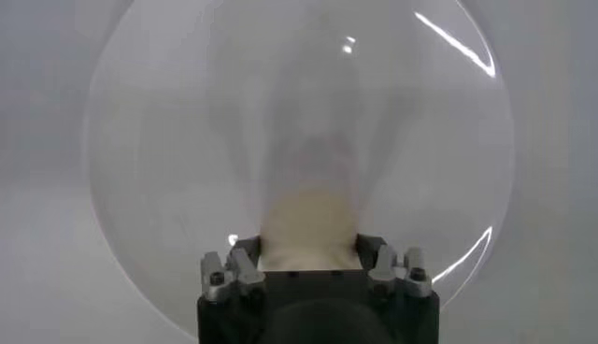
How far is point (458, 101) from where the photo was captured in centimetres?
25.8

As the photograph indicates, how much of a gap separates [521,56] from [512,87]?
28mm

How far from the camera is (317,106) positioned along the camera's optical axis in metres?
0.251

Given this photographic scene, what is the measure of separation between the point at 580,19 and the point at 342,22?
0.215 m

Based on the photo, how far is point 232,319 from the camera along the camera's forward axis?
0.132 metres

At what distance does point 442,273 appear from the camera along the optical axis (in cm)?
24.9

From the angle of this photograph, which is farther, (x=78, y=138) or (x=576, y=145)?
(x=576, y=145)

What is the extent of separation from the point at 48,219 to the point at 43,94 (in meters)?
0.096

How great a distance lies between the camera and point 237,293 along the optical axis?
147 mm

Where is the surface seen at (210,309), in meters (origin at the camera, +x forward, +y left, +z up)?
(0.137, 0.041, -0.060)

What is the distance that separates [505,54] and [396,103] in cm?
10.9

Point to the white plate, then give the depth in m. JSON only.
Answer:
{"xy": [188, 140], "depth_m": 0.238}

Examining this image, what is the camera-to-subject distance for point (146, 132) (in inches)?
9.19

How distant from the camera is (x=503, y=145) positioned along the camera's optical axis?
10.35 inches

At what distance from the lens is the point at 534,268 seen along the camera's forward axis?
26.9 centimetres

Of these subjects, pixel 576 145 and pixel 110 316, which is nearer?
pixel 110 316

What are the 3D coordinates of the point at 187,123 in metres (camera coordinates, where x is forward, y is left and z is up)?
(0.238, 0.089, 0.040)
